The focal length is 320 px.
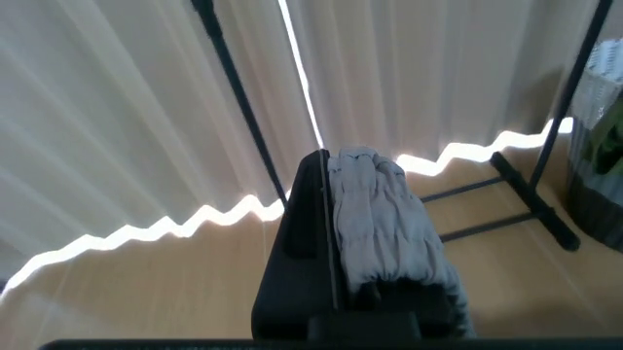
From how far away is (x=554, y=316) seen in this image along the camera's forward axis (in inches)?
32.80

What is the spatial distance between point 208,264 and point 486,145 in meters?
1.147

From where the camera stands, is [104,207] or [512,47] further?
[104,207]

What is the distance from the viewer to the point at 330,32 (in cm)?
87.7

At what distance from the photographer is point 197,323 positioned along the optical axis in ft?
3.484

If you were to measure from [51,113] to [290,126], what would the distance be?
2.291ft

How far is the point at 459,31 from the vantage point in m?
0.909

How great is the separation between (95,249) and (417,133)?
1.411 m

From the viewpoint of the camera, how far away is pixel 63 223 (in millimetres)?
1248

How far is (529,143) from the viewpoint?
3.950 feet

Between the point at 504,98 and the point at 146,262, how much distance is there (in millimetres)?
1462

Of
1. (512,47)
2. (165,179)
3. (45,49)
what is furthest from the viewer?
(165,179)

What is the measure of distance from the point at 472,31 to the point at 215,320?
3.921 ft

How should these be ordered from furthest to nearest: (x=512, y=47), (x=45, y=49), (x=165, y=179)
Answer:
(x=165, y=179) → (x=512, y=47) → (x=45, y=49)

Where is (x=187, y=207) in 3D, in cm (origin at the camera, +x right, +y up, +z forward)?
(-49.7, -12.5, 129.8)

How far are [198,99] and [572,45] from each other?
45.64 inches

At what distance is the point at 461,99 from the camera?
1084 mm

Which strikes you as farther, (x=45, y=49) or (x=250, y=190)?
(x=250, y=190)

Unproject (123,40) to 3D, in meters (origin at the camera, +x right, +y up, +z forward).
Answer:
(-0.466, 0.342, 0.792)

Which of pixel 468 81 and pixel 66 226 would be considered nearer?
pixel 468 81

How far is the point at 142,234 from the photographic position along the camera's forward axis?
4.404 feet

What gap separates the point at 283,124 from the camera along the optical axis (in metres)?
1.067

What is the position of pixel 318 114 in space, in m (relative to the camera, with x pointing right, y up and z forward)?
(0.029, 0.202, 1.030)
